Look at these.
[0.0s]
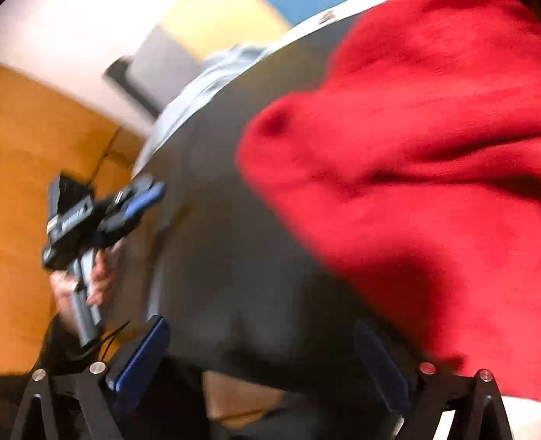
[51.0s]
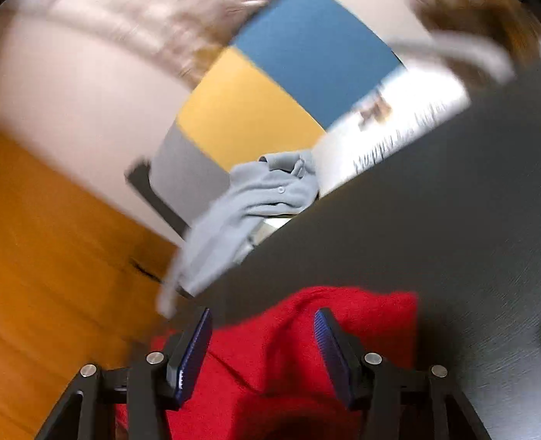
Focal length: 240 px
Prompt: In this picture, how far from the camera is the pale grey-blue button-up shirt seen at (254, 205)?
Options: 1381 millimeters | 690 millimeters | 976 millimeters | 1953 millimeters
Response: 690 millimeters

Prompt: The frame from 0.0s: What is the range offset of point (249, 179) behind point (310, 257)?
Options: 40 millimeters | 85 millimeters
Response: 85 millimeters

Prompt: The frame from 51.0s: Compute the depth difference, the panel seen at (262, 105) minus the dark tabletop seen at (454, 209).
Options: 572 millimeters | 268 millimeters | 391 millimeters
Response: 572 millimeters

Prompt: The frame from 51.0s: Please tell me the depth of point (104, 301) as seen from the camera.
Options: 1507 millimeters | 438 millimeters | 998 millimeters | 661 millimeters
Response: 998 millimeters

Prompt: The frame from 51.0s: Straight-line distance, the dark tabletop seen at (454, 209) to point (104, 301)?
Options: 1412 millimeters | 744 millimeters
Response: 1412 millimeters

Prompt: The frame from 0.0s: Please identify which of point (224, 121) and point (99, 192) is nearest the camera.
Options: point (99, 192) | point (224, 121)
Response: point (224, 121)

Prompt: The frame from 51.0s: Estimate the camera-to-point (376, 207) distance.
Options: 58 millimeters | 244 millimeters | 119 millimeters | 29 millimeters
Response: 244 millimeters

